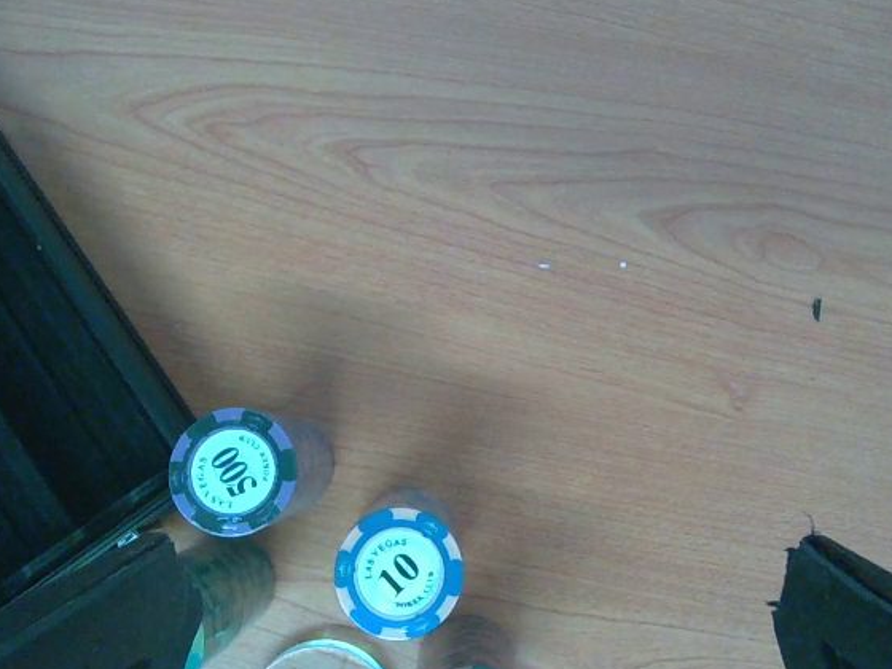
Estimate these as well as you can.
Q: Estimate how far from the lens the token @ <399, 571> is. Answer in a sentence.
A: I'd say 19.4cm.
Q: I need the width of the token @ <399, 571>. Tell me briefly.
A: Close to 4.2cm.
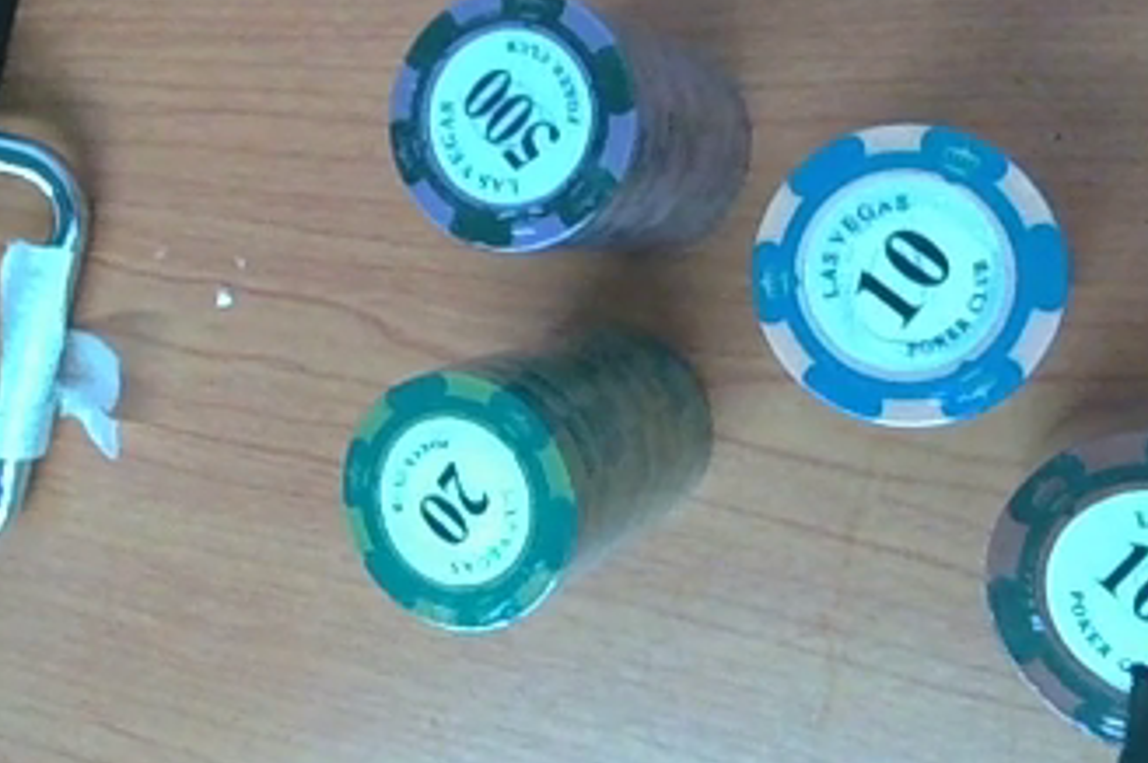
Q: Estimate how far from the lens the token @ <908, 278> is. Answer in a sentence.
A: I'd say 18.0cm.
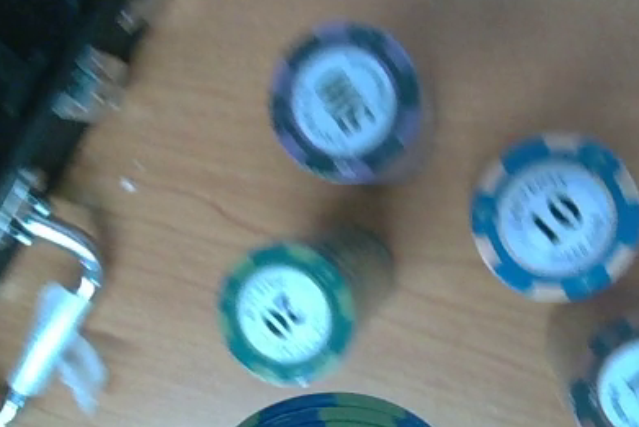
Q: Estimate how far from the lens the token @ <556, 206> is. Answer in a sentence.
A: I'd say 15.6cm.
